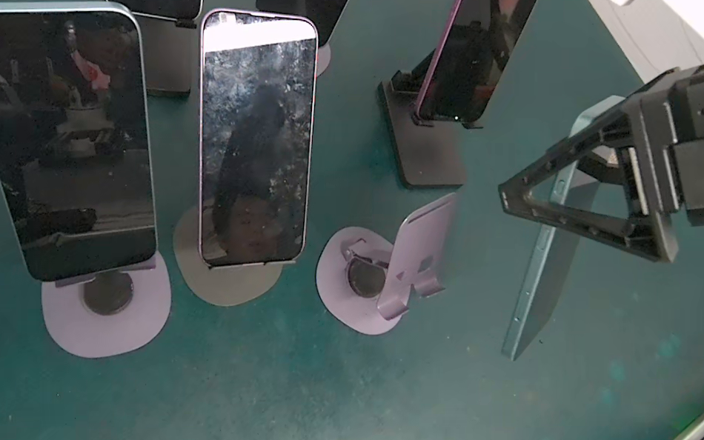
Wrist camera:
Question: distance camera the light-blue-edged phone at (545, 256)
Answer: around 280 mm

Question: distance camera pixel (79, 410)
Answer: around 309 mm

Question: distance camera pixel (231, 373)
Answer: around 354 mm

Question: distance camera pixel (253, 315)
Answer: around 375 mm

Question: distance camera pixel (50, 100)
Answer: around 215 mm

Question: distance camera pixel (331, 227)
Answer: around 431 mm

